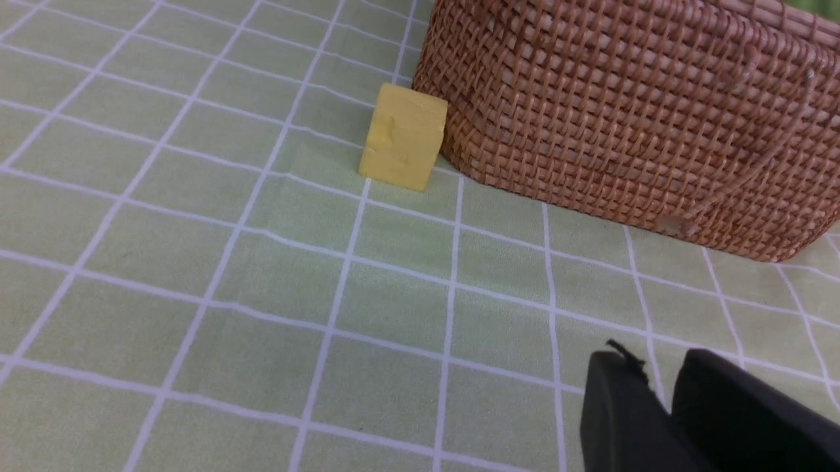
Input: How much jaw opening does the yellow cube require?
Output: around 3.4cm
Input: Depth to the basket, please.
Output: around 27.2cm
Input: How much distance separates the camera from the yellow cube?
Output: around 27.1cm
